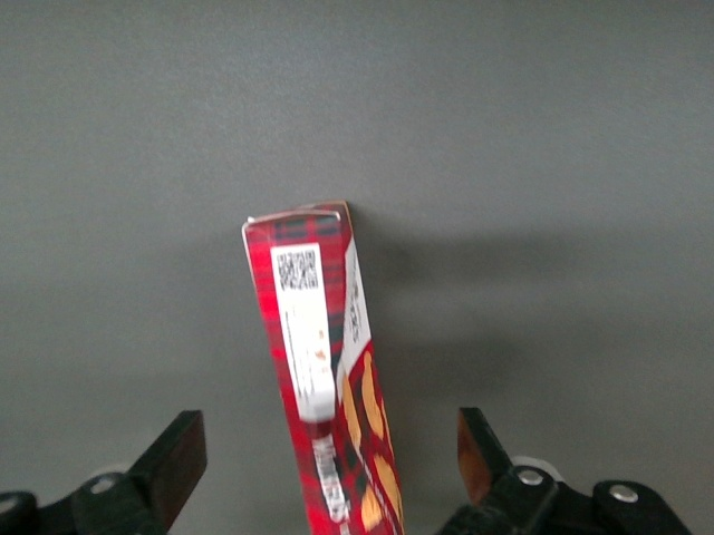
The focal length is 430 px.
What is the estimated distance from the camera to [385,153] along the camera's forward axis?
26.0 centimetres

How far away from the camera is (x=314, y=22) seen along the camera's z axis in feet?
0.812

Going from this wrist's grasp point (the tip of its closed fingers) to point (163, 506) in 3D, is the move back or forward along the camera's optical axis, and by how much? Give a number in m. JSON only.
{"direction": "back", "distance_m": 0.046}

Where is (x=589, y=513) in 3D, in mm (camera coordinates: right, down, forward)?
(52, 54, 97)

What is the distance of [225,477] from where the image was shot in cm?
30.3

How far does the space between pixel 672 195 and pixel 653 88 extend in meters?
0.065

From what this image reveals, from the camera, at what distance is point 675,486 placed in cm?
30.0

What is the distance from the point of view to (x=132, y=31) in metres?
0.249

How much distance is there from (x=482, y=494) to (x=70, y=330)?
281 mm

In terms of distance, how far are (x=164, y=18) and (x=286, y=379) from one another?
8.63 inches

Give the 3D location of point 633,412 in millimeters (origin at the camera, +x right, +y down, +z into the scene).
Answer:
(184, 94, 290)

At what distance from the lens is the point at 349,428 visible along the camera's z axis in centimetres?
19.8

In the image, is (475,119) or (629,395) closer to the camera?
(475,119)

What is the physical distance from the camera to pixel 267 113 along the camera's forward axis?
257 mm

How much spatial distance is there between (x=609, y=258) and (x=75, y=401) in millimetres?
365

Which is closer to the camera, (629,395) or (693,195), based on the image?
(693,195)

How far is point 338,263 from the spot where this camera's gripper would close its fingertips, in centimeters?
5.8

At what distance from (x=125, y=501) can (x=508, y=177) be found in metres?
0.244

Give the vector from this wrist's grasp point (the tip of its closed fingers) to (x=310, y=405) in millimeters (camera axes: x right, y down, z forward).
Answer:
(-8, 1, 11)

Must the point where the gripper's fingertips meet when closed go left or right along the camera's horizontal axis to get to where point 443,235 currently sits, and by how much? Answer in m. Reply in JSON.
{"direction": "right", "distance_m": 0.064}

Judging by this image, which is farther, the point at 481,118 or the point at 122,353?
the point at 122,353

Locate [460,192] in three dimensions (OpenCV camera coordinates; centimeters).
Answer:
(6.1, -5.0, 26.4)

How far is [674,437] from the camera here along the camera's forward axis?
293 millimetres

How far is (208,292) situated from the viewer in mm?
278

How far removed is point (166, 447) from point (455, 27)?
25.3 cm
